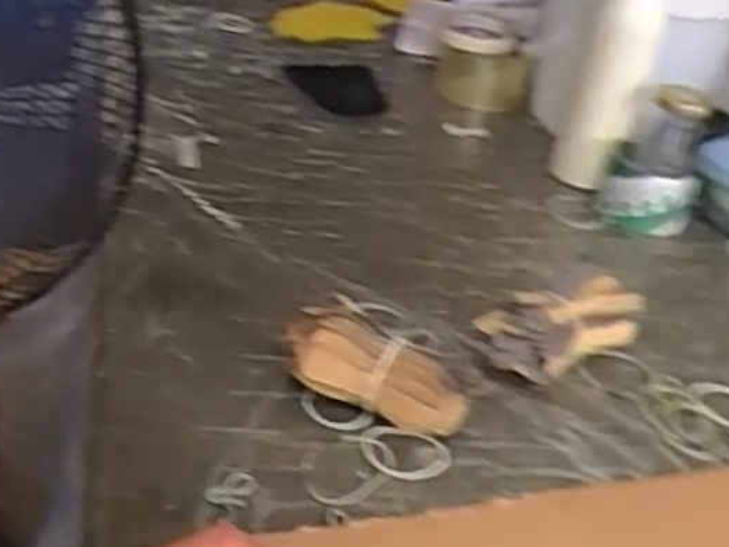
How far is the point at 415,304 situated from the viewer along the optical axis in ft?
2.398

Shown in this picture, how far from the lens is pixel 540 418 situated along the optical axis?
2.084 feet

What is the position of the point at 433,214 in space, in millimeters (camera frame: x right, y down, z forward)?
(63, -54, 851)

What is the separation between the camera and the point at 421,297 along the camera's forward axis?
0.742 meters

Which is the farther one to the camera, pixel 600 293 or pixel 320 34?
pixel 320 34

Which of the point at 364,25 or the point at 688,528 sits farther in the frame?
the point at 364,25

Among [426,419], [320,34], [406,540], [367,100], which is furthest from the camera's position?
[320,34]

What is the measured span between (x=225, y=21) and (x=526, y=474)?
0.763m

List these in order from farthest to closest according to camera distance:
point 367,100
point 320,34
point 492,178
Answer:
point 320,34, point 367,100, point 492,178

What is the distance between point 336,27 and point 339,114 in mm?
247

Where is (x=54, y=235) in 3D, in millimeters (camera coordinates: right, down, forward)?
(-291, -36, 868)

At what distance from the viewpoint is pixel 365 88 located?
3.484 feet

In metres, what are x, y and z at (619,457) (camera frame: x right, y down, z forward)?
(0.167, 0.120, 0.615)

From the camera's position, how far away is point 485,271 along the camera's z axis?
0.792 metres

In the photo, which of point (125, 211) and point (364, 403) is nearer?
point (364, 403)

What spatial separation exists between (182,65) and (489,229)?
0.440 metres

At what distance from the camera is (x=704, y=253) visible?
86.1 centimetres

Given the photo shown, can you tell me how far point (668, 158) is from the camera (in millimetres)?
846

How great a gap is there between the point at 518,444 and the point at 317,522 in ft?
0.510

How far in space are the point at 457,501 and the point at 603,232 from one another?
38.7 cm

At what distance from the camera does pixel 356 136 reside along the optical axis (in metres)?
0.950

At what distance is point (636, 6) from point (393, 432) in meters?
0.473

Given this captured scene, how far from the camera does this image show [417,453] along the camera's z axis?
0.595 metres
